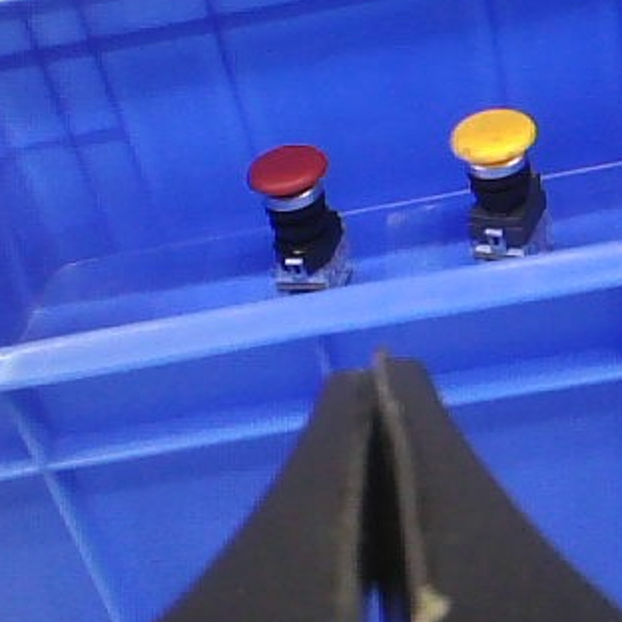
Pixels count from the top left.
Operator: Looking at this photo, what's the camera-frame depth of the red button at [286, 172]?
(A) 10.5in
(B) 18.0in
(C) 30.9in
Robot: B
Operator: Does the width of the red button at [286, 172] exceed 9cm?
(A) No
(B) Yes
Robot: A
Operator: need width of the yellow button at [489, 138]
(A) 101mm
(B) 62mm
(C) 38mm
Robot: C
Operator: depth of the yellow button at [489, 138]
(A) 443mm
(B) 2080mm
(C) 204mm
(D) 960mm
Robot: A
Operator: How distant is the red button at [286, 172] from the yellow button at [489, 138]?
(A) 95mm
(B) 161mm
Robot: A
